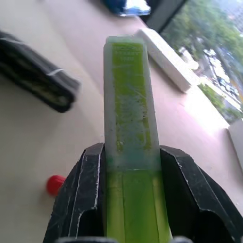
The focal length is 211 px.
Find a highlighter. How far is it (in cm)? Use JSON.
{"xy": [128, 122], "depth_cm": 9.4}
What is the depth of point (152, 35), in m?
0.479
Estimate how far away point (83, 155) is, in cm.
8.2
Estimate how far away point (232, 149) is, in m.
0.447
